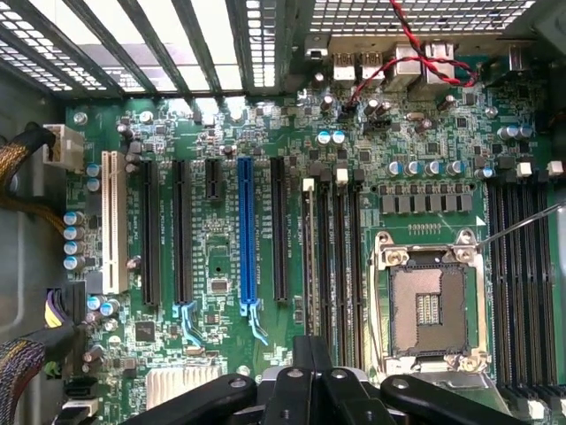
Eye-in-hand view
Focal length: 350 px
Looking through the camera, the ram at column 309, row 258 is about 225 millimeters away.
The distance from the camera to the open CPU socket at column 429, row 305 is 227 millimeters.
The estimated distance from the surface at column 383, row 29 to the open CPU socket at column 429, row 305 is 171 millimeters.
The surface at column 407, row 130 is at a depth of 231 millimeters.
